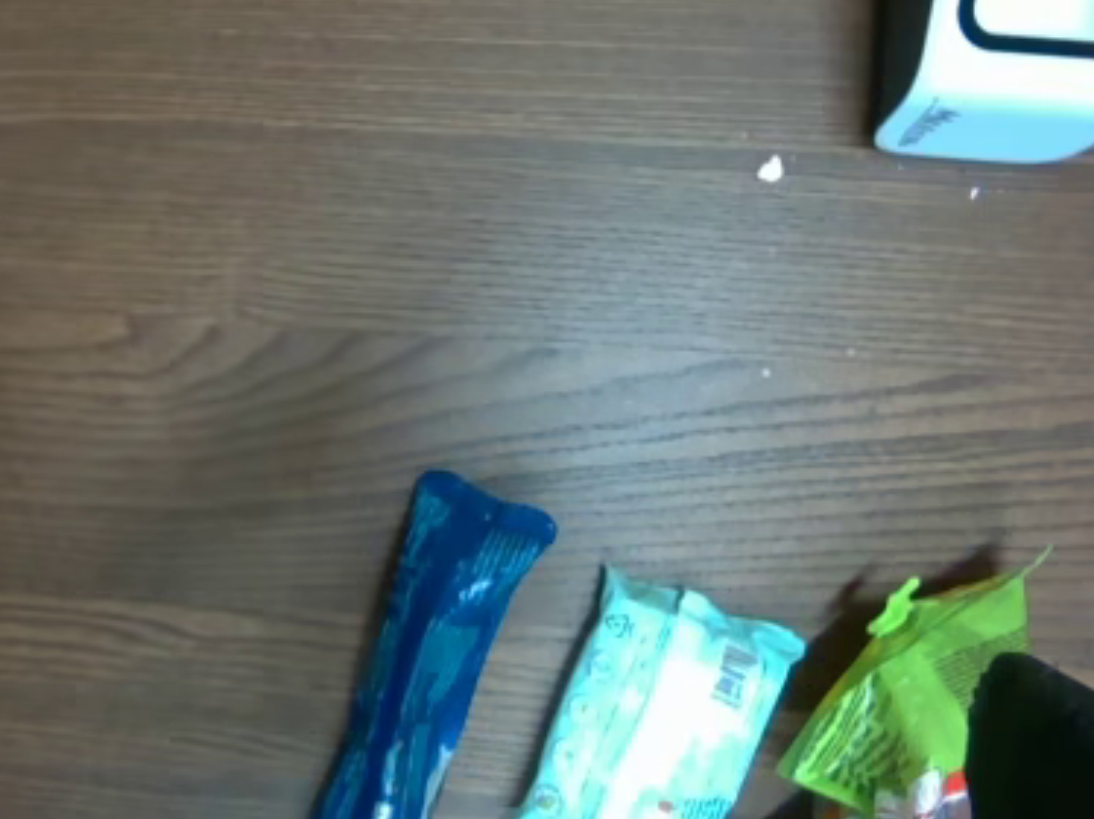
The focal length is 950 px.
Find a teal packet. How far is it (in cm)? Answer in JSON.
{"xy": [680, 674], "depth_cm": 37.3}
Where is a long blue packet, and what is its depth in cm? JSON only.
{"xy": [481, 539], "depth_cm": 37.7}
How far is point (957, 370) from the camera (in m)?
0.410
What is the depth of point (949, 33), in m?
0.353
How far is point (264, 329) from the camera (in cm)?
41.7
